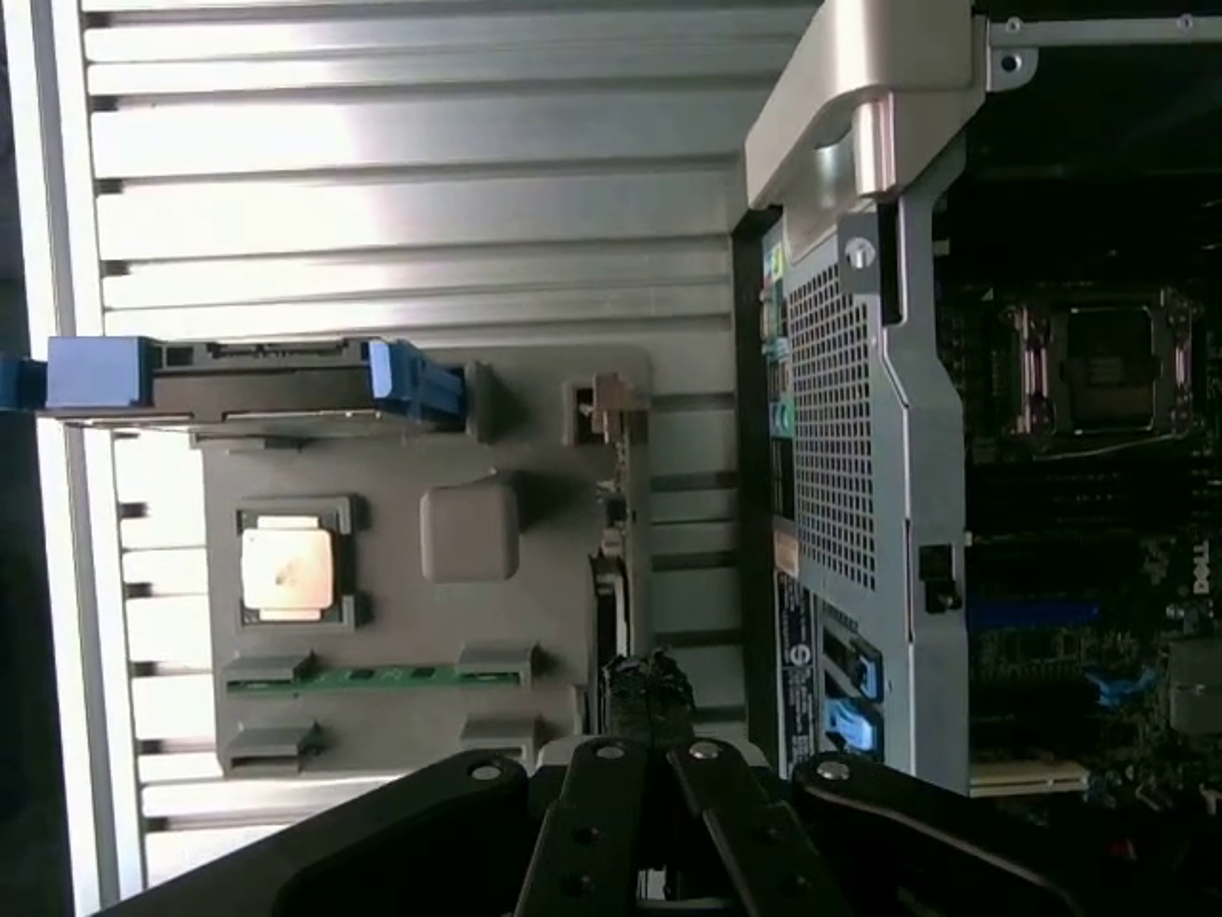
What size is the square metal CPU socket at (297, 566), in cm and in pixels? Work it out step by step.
Actual size ≈ 6.0 cm
Edge pixels: (295, 500), (299, 626)
Size in the image = √((299 − 295)² + (626 − 500)²) = 126 px
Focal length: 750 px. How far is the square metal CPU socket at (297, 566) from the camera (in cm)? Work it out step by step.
Depth = focal length × actual size ÷ size in the image = 750 × 6.0 ÷ 126 = 35.7 cm
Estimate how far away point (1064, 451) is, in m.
0.361
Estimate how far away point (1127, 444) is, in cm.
35.9
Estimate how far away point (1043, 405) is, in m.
0.360
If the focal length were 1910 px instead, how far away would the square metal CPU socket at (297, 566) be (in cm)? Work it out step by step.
Depth = focal length × actual size ÷ size in the image = 1910 × 6.0 ÷ 126 = 91.0 cm
